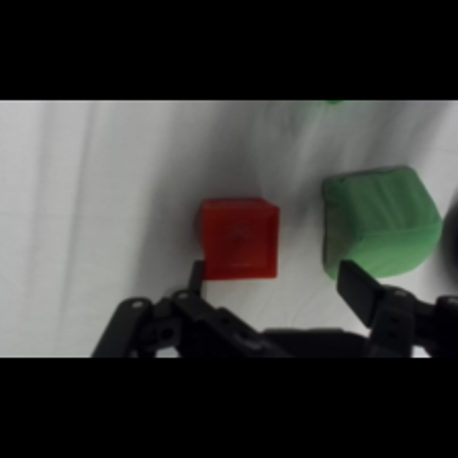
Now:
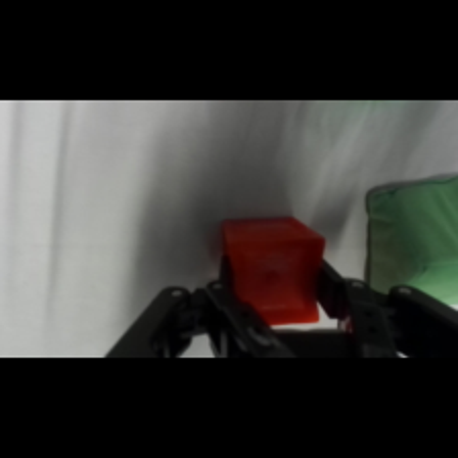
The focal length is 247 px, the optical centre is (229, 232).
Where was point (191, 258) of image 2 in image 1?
[177, 231]
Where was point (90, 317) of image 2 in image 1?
[91, 280]
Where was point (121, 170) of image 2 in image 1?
[121, 155]
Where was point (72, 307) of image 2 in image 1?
[75, 270]
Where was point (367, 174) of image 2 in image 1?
[323, 165]
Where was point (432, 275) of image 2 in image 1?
[366, 243]
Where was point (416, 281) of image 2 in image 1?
[355, 248]
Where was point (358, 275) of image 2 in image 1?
[318, 250]
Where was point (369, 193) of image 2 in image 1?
[324, 181]
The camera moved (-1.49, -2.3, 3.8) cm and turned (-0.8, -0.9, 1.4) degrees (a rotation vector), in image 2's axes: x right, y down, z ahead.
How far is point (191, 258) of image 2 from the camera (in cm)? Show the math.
In image 1: (177, 231)
Lens distortion: small
Without the rotation = (177, 231) rotated by (0.8, 0.9, -1.4) degrees = (181, 229)
Shift in y = 229 - 258 = -29 px
Pixels from centre = 229 - 232 = -3 px
Depth = (focal length * move down - pixels from centre * move ahead) / shift = (247 * (-2.3) - (-3) * 3.8) / (-29) = (-568.1 - (-11.4)) / (-29) = -556.7 / (-29) = 19.2 cm
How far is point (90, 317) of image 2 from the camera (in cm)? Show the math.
In image 1: (91, 280)
Lens distortion: small
Without the rotation = (91, 280) rotated by (0.8, 0.9, -1.4) degrees = (98, 279)
Shift in y = 279 - 317 = -38 px
Pixels from centre = 279 - 232 = 47 px
Depth = (focal length * move down - pixels from centre * move ahead) / shift = (247 * (-2.3) - 47 * 3.8) / (-38) = (-568.1 - 178.6) / (-38) = -746.7 / (-38) = 19.7 cm
